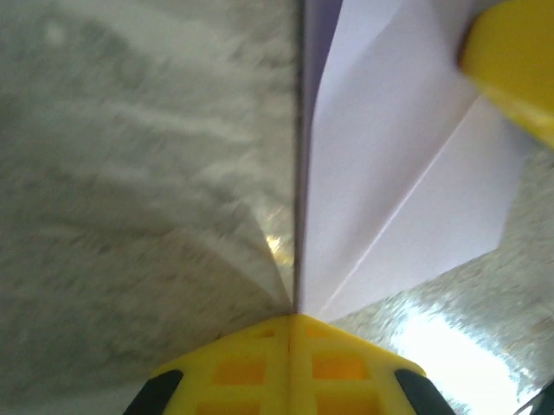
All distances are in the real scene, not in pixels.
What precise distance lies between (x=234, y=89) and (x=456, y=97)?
0.214 ft

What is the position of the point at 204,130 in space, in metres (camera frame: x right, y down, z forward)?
(-0.014, -0.014, 0.062)

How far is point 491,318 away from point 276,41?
6.62 inches

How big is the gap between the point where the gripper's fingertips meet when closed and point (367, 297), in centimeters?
3.0

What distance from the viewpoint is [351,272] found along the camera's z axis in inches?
3.86

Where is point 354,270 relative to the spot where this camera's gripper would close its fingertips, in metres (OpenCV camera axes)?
(0.020, -0.017, 0.006)

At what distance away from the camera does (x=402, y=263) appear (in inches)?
4.30

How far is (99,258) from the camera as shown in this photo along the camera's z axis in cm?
6.1

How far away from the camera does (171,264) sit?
0.225 feet

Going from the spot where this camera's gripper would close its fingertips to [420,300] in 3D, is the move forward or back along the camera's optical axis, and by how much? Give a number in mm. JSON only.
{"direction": "forward", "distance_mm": 30}

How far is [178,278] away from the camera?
0.07m

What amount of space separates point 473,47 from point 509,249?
0.329 feet

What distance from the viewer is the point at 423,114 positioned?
89 mm

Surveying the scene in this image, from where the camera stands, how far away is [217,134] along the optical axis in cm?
6.3

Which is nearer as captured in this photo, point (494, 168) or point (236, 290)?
point (236, 290)

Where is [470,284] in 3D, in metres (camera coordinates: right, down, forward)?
(0.078, 0.032, 0.139)

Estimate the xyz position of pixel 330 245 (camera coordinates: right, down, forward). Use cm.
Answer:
(1.3, 1.0, 8.9)

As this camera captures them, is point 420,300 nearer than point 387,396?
No

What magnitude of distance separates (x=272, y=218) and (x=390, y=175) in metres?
0.04

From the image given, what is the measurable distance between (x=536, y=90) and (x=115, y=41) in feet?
0.27

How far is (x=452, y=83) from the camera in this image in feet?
0.29

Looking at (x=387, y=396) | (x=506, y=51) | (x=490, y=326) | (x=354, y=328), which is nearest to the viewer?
(x=387, y=396)

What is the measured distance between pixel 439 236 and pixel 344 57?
72mm

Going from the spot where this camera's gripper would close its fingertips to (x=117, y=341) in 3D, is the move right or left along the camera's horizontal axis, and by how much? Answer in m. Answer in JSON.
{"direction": "left", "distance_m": 0.035}

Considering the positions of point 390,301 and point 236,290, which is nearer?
point 236,290

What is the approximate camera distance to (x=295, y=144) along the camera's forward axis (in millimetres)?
73

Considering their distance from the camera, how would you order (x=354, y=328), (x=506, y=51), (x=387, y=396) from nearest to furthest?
1. (x=387, y=396)
2. (x=506, y=51)
3. (x=354, y=328)
